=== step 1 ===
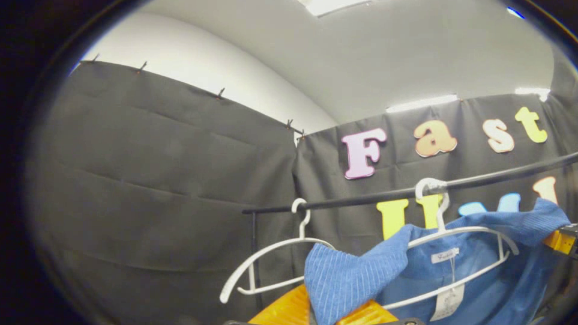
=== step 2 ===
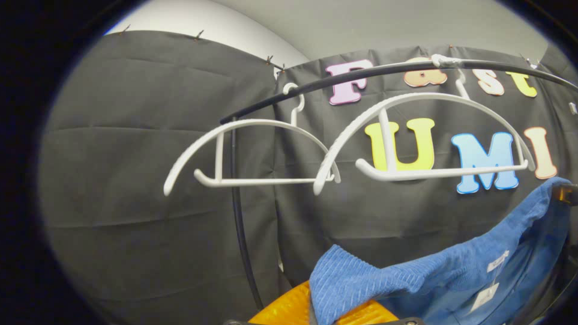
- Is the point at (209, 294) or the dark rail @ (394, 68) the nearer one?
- The dark rail @ (394, 68) sits closer.
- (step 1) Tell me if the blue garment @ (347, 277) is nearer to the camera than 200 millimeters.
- yes
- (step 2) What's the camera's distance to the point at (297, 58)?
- About 2329 millimeters.
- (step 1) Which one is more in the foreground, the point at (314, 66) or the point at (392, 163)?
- The point at (392, 163) is closest.
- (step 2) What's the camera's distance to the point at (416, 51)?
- It's 766 millimeters away.
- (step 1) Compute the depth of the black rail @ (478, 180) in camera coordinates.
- Looks like 172 millimeters.
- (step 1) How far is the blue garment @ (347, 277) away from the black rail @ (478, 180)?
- Around 252 millimeters.
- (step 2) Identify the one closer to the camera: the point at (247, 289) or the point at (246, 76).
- The point at (247, 289), it seems.
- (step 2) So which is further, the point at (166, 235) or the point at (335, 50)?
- I'd go with the point at (335, 50).
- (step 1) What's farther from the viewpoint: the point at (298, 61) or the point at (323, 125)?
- The farther one is the point at (323, 125).
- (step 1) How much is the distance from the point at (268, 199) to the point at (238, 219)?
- I get 240 millimeters.
